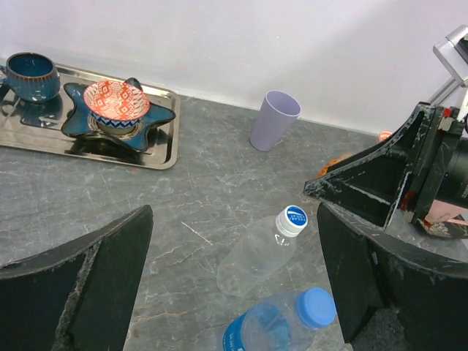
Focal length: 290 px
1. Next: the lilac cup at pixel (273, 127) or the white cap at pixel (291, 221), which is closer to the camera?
white cap
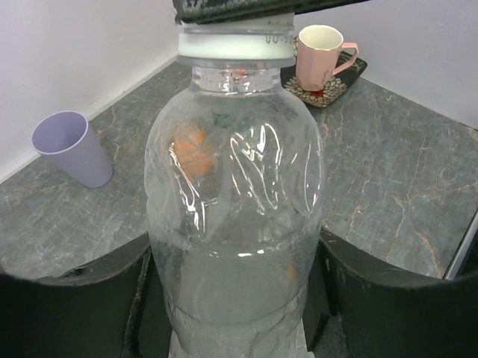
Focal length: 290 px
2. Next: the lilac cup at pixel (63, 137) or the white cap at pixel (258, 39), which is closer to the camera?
white cap
